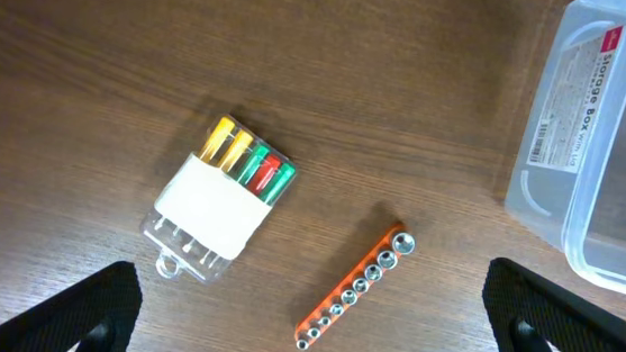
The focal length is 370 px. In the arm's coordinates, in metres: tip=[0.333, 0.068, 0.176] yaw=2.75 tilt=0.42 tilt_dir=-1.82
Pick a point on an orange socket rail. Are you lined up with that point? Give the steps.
Orange socket rail: pixel (355, 283)
Going straight down, the gripper lands at: (329, 185)
Error right in the picture ≈ 0.020 m
Error up in the picture ≈ -0.071 m
Picture right, in the arm's axes = (cos(yaw), sin(yaw)) = (cos(2.75), sin(2.75)) = (-0.924, 0.382)
Picture up, in the arm's axes = (-sin(yaw), cos(yaw)) = (-0.382, -0.924)
Move = error right × picture right + error up × picture up = 0.020 × (-0.924, 0.382) + (-0.071) × (-0.382, -0.924) = (0.009, 0.073) m
Goal = tip + move = (0.333, 0.068) + (0.009, 0.073) = (0.342, 0.141) m
Length of the move = √(0.009² + 0.073²) = 0.074 m
Lined up (within 0.02 m)? 0.074 ≥ 0.02, so no
